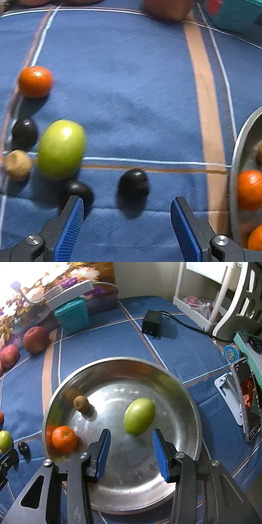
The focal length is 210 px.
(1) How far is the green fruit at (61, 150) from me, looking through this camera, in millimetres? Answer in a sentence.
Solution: Seen from the camera, the green fruit at (61, 150) lies at a depth of 149 millimetres.
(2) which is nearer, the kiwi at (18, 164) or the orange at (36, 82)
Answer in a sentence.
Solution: In the depth comparison of the kiwi at (18, 164) and the orange at (36, 82), the closer one is the kiwi.
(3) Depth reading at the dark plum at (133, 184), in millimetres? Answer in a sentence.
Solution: From where the picture was taken, the dark plum at (133, 184) is about 161 millimetres away.
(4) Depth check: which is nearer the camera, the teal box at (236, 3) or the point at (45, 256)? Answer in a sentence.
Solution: Checking the teal box at (236, 3) against the point at (45, 256), the one with less depth is the point at (45, 256).
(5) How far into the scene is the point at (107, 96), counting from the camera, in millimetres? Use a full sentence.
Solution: The distance between the camera and the point at (107, 96) comes out to 208 millimetres.
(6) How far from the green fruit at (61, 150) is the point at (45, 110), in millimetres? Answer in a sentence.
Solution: The estimated distance from the green fruit at (61, 150) to the point at (45, 110) is 68 millimetres.
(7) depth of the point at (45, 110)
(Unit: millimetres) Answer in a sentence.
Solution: Judging by eye, the point at (45, 110) is 195 millimetres from the camera.
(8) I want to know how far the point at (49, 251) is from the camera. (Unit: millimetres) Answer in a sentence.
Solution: Seen from the camera, the point at (49, 251) lies at a depth of 66 millimetres.
